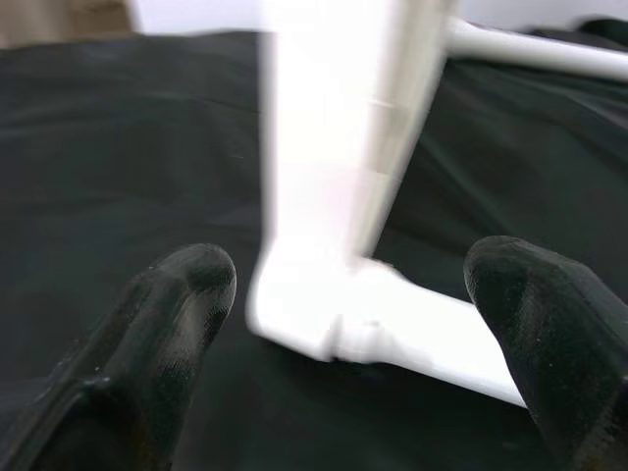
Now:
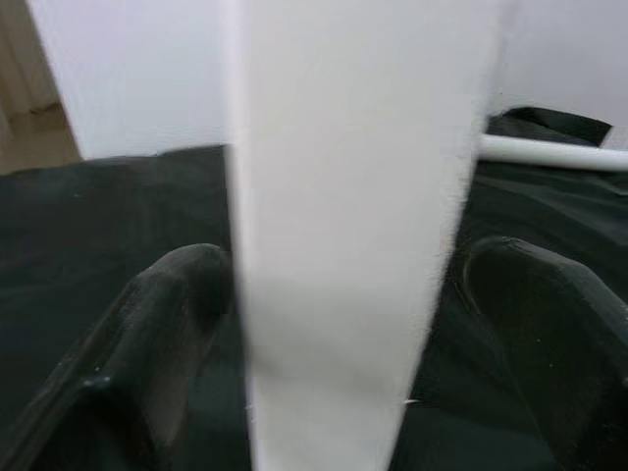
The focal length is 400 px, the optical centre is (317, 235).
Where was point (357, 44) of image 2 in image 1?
out of view
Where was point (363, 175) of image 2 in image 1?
out of view
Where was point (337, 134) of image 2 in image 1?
out of view
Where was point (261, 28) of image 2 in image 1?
out of view
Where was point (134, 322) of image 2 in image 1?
on the gripper
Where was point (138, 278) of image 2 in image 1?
on the gripper
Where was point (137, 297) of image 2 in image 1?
on the gripper
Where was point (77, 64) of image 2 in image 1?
out of view
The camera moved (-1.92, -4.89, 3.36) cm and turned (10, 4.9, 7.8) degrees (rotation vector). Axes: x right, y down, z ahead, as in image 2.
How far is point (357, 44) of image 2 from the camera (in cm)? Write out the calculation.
In image 1: out of view, so can't triangulate
Estimated depth ≈ 6.1 cm
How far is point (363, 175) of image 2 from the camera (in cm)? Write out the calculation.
In image 1: out of view, so can't triangulate
Estimated depth ≈ 6.9 cm
